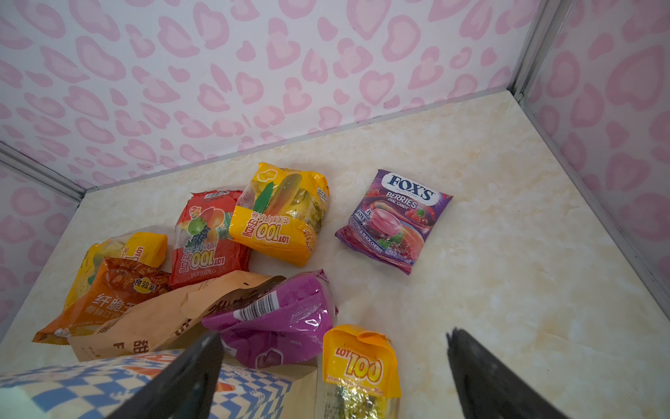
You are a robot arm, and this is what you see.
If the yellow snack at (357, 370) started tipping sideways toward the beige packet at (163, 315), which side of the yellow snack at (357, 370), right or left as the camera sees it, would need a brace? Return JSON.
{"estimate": "left"}

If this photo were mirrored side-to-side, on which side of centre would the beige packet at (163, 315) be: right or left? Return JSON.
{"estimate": "right"}

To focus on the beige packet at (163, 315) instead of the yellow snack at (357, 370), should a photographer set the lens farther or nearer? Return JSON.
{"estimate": "farther"}

